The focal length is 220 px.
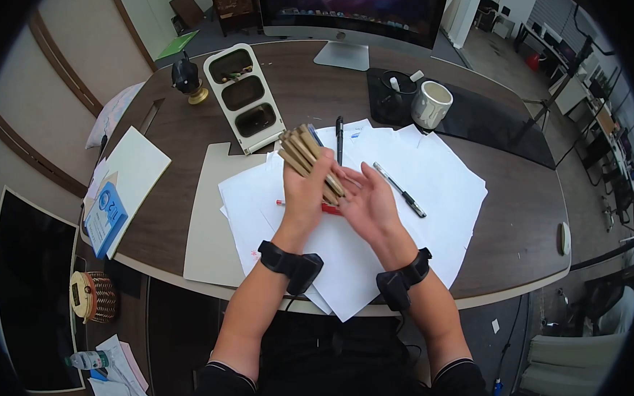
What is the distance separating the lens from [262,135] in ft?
1.488

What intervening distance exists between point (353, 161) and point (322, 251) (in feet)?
0.620

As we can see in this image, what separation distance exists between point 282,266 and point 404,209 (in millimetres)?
253

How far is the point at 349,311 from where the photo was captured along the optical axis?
33.5 centimetres

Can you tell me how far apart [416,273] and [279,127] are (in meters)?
0.384

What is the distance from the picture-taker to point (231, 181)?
1.458ft

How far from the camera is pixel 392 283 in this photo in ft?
0.863

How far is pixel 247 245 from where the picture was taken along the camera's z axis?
393mm

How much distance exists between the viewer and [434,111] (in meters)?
0.427

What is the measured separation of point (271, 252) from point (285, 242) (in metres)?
0.028

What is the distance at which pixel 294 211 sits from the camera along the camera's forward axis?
30.1cm

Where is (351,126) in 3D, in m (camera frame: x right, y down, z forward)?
(0.078, -0.162, 0.483)

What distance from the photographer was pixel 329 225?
411mm

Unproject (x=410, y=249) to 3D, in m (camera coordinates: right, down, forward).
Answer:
(0.133, 0.072, 0.290)

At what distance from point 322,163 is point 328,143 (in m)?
0.177

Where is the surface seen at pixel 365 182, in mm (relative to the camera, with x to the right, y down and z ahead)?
(78, -25, 354)

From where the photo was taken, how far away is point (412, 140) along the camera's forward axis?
18.46 inches
